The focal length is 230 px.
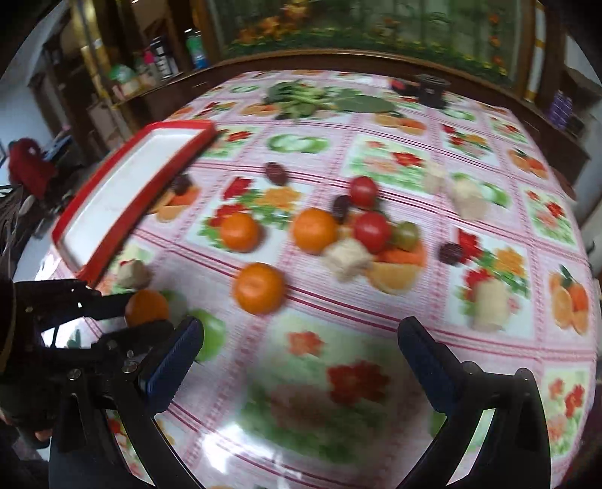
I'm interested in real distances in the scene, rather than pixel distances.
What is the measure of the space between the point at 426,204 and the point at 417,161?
75mm

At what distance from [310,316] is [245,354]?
53mm

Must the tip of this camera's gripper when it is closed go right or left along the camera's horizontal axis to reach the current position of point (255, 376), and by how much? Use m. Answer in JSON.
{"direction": "left", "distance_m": 0.030}

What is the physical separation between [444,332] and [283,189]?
19.8cm

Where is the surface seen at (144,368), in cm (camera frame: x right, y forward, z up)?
(-5.6, 6.2, -4.3)

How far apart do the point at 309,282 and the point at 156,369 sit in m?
0.13

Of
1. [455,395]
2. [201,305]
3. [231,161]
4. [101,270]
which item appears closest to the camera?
[455,395]

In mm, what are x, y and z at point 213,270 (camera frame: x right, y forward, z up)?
(-73, 188, -17)

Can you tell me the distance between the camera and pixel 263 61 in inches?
37.93

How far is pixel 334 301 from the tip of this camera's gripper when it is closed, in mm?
42

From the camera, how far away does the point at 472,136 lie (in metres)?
0.27

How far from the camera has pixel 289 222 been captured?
206 millimetres

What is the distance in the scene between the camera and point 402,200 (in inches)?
8.18

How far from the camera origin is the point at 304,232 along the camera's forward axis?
16.7 centimetres

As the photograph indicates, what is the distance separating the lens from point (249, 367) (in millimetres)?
142

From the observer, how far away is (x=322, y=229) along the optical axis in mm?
165

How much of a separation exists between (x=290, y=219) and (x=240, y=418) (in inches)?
6.61

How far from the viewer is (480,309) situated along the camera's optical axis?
0.13m

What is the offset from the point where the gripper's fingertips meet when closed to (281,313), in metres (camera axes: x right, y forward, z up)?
(-0.013, 0.033, -0.008)

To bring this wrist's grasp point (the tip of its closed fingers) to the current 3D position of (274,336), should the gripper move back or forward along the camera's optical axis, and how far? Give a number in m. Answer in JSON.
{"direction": "forward", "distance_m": 0.024}

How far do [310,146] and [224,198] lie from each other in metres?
0.13

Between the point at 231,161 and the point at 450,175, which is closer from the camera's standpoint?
the point at 450,175

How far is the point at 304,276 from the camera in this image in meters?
0.18

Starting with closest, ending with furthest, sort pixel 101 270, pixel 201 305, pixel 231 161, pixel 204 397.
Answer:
pixel 204 397 < pixel 201 305 < pixel 101 270 < pixel 231 161

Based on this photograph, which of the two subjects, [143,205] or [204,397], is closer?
[204,397]

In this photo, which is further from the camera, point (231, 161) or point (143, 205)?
point (231, 161)

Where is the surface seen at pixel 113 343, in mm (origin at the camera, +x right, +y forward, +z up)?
(-105, 92, -52)
